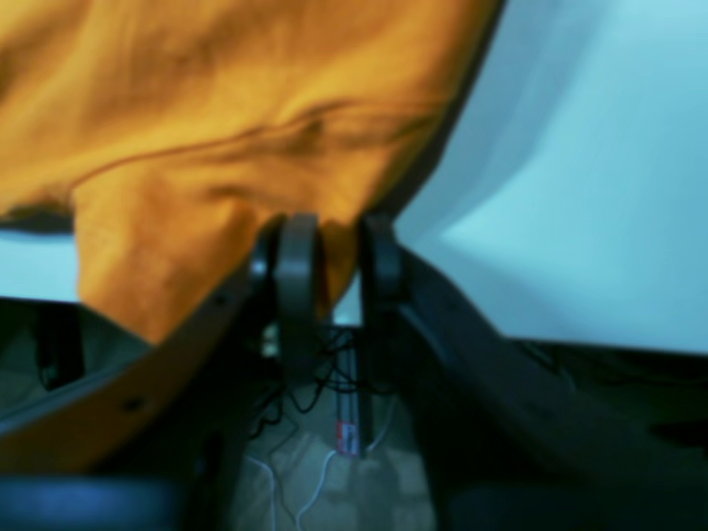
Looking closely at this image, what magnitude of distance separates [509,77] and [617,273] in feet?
0.208

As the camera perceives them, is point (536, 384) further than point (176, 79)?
No

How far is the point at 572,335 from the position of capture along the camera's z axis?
0.121 metres

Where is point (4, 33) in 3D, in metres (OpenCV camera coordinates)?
(-0.152, -0.101, 0.166)

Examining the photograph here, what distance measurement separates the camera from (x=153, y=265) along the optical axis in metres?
0.137

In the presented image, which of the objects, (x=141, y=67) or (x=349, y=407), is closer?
(x=141, y=67)

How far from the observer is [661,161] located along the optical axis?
0.109m

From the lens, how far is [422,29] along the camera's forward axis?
118 millimetres

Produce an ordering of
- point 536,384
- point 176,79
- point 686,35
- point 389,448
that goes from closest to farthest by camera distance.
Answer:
1. point 536,384
2. point 686,35
3. point 176,79
4. point 389,448

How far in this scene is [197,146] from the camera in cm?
13.5

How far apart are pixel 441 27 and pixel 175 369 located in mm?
113

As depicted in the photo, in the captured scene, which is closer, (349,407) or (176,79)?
(176,79)

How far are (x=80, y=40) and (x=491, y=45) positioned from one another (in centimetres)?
16.2

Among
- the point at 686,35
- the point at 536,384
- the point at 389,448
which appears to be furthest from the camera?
the point at 389,448

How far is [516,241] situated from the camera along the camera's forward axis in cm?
12.3

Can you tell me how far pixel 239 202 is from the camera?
0.449 feet

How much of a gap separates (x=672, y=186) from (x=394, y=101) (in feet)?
0.252

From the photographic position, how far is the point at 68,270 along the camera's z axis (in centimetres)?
17.9

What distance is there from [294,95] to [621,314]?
11.6 cm

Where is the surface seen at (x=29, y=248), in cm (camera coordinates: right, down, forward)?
(-15.6, -0.8, 18.6)

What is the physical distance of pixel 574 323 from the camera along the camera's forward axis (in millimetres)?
121

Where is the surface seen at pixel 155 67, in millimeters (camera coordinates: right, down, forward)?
(-72, -72, 143)

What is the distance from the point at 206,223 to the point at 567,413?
0.118m
